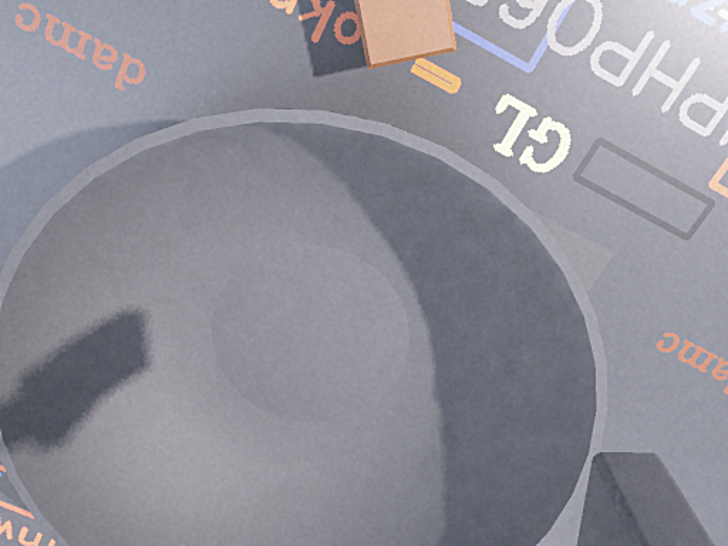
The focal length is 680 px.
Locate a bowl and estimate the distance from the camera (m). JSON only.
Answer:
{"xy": [295, 346], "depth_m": 0.237}

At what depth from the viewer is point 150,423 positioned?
0.24 meters

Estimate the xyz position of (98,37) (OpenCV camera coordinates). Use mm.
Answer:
(-79, -70, 204)

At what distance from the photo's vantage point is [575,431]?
0.20 metres

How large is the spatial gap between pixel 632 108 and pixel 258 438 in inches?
6.67

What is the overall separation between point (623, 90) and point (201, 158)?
128 millimetres

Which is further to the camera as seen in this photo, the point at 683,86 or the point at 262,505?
the point at 262,505

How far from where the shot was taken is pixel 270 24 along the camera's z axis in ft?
0.66

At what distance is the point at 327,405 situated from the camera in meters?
0.25

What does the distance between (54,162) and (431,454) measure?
160mm

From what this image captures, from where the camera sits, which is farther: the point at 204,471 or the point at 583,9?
the point at 204,471

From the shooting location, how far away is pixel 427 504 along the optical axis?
0.786 feet

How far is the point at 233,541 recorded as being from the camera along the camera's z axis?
240 millimetres

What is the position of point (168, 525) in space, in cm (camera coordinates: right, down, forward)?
(-6.7, 8.6, 23.3)

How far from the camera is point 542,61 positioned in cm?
20.5

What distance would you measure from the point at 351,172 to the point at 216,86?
0.05 meters

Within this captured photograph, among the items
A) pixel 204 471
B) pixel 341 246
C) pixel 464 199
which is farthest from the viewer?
pixel 204 471

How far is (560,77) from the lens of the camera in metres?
0.21
